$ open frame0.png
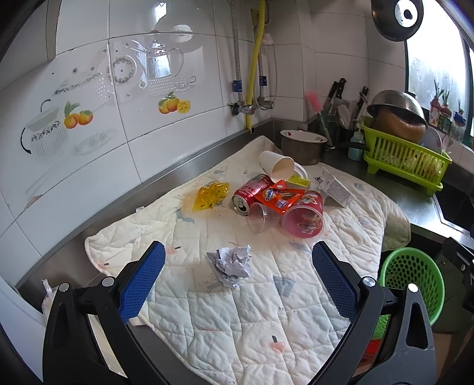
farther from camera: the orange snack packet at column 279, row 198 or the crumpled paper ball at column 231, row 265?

the orange snack packet

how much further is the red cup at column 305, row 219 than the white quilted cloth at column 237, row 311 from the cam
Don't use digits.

sixteen centimetres

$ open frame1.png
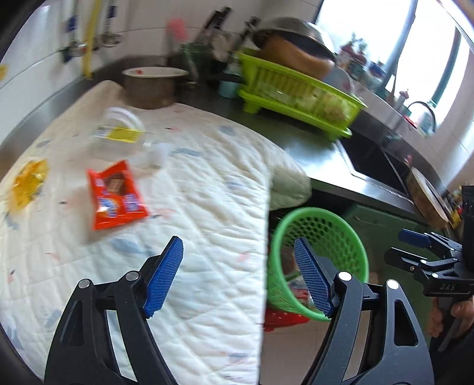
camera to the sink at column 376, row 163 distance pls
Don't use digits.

seventy-five centimetres

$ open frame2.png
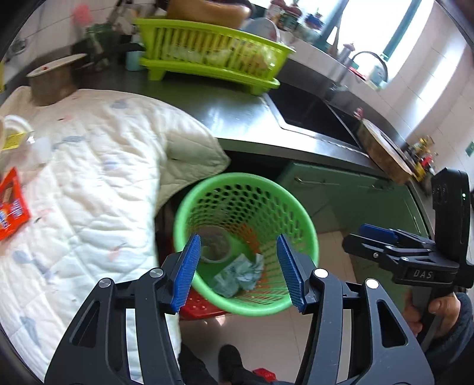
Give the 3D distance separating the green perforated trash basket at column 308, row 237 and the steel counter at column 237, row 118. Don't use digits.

twenty-nine centimetres

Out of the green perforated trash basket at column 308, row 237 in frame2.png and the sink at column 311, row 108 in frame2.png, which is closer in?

the green perforated trash basket

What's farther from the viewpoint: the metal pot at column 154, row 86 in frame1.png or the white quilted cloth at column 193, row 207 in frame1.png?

the metal pot

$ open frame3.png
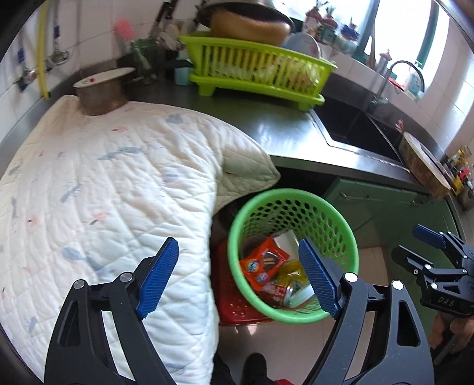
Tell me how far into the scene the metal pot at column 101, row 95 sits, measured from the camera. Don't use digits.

thirty-one centimetres

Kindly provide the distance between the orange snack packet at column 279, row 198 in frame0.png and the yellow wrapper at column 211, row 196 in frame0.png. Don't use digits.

seventeen centimetres

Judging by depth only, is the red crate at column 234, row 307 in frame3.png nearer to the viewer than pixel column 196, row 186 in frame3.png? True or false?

false

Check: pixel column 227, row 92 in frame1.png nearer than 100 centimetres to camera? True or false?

true

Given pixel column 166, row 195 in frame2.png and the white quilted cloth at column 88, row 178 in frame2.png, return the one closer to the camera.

the white quilted cloth at column 88, row 178 in frame2.png

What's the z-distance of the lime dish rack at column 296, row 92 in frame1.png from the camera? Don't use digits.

forty-five centimetres

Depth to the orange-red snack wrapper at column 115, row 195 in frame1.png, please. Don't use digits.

twenty-two centimetres

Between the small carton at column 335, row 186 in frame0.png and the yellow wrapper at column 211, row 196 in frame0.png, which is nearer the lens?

the small carton

